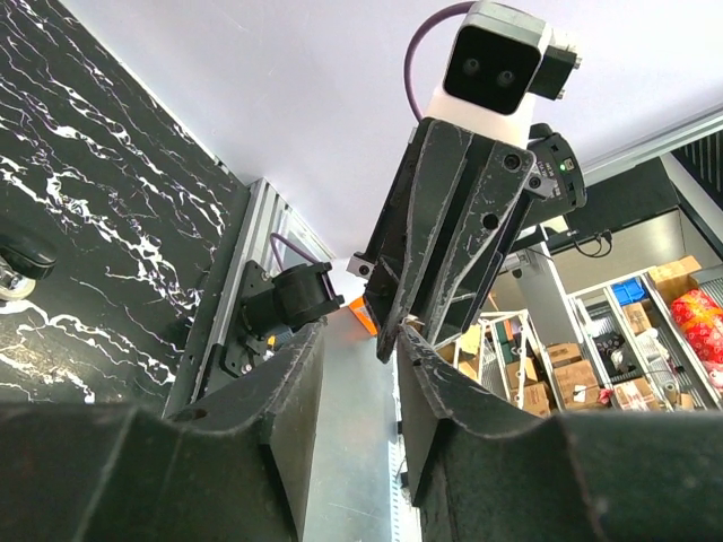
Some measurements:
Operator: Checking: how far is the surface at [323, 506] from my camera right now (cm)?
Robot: 64.1 cm
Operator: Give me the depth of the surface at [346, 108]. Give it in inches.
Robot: 29.2 in
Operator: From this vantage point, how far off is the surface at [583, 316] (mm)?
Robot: 3604 mm
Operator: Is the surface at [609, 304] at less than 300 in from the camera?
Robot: Yes
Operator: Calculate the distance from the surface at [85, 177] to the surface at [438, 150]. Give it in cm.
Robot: 45.1 cm
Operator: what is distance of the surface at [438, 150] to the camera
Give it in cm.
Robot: 21.3 cm
